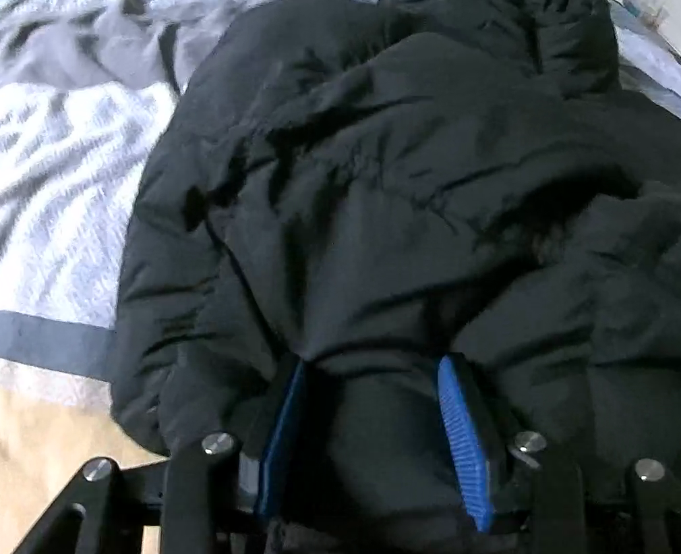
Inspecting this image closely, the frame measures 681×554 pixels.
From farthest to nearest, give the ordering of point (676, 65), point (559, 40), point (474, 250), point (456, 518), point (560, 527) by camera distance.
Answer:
point (676, 65), point (559, 40), point (474, 250), point (456, 518), point (560, 527)

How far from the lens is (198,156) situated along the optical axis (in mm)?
143

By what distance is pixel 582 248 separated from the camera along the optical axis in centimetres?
12.0

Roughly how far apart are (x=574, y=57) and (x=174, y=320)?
402 mm

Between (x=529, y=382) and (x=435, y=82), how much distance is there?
0.366ft

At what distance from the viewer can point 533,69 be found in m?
0.306

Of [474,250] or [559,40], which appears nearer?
[474,250]

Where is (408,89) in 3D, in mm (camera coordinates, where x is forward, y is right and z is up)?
(140, 24, 69)

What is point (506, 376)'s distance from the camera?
0.115 metres

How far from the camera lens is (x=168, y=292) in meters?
0.130

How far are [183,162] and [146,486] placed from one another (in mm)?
114

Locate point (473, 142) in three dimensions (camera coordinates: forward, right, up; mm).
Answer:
(129, 44, 45)

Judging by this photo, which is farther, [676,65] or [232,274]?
[676,65]

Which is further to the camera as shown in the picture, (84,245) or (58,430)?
(84,245)

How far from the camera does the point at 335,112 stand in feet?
0.455

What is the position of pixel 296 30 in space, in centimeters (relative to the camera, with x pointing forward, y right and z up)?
(17.3, -2.3, 11.6)

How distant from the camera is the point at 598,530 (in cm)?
5.9

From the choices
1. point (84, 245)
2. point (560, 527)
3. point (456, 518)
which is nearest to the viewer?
point (560, 527)

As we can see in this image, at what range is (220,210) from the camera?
13.8 cm

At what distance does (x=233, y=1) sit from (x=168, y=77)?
0.484 feet

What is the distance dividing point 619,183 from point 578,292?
53 millimetres

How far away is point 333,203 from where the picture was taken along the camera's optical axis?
0.134 meters

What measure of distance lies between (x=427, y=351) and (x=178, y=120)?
5.42 inches
